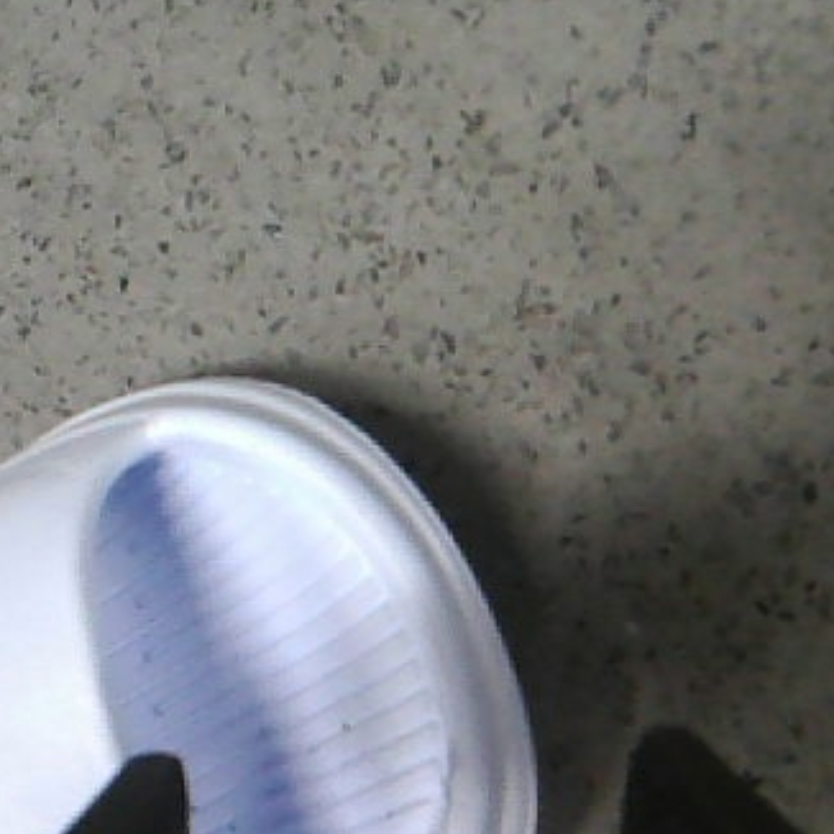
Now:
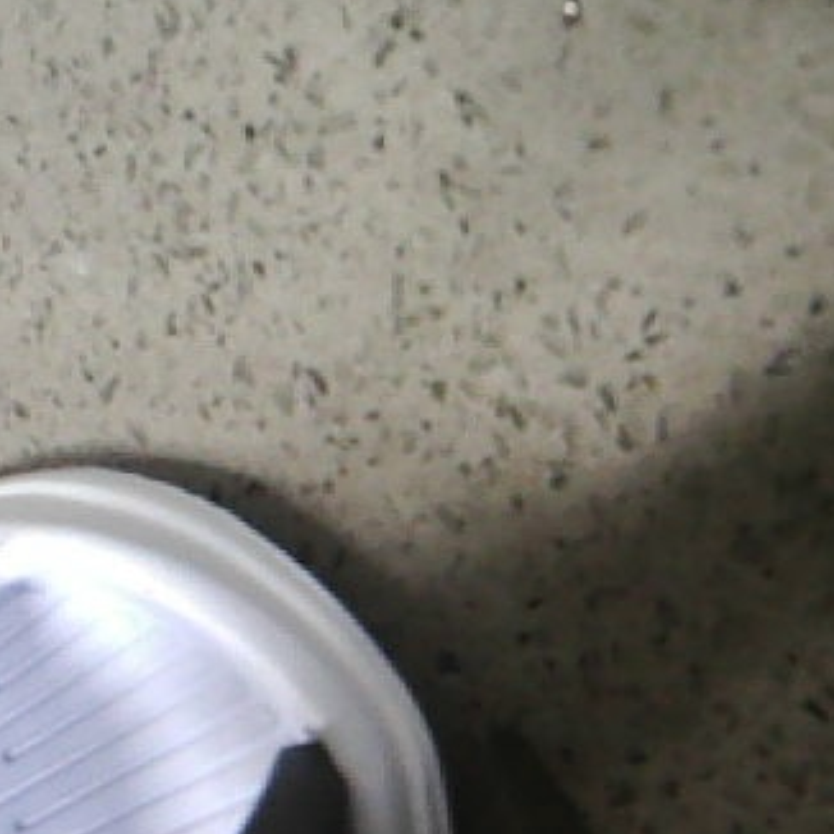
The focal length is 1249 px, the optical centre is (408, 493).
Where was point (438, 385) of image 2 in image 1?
[540, 358]
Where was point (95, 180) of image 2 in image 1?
[304, 173]
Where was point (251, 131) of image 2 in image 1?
[438, 162]
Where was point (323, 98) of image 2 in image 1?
[498, 150]
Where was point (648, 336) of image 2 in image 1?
[699, 348]
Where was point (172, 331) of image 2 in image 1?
[340, 290]
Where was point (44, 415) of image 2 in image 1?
[217, 336]
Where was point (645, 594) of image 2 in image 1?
[662, 520]
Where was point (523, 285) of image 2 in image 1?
[618, 300]
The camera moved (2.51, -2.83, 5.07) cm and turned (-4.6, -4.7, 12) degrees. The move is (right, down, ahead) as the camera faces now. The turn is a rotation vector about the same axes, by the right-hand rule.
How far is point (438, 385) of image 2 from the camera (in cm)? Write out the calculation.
Same point in image 1: (540, 358)
Lens distortion: small
Corrected for the turn = (540, 358) rotated by (4.6, 4.7, -12) degrees = (604, 218)
Parallax in y = 218 - 385 = -167 px
Pixels from centre = 218 - 493 = -275 px
Depth = (focal length * move down - pixels from centre * move ahead) / parallax = (1249 * (-2.83) - (-275) * 5.07) / (-167) = (-3534.67 - (-1394.25)) / (-167) = -2140.42 / (-167) = 12.8 cm
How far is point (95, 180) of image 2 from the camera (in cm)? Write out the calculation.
Same point in image 1: (304, 173)
Lens distortion: small
Corrected for the turn = (304, 173) rotated by (4.6, 4.7, -12) degrees = (329, 85)
Parallax in x = 329 - 95 = 234 px
Pixels from centre = 329 - 408 = -79 px
Depth = (focal length * move right - pixels from centre * move ahead) / parallax = (1249 * 2.51 - (-79) * 5.07) / 234 = (3134.99 - (-400.53)) / 234 = 3535.52 / 234 = 15.1 cm
